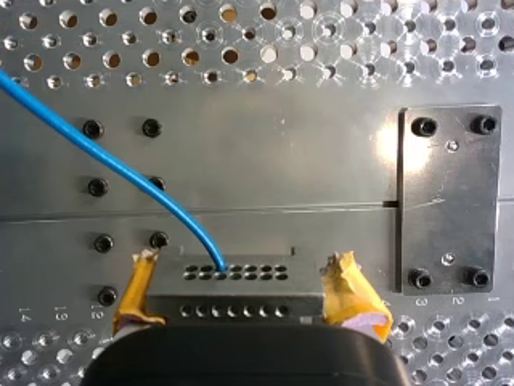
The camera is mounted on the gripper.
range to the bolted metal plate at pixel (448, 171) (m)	0.252
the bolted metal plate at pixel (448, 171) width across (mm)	49
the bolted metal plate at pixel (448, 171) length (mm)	99
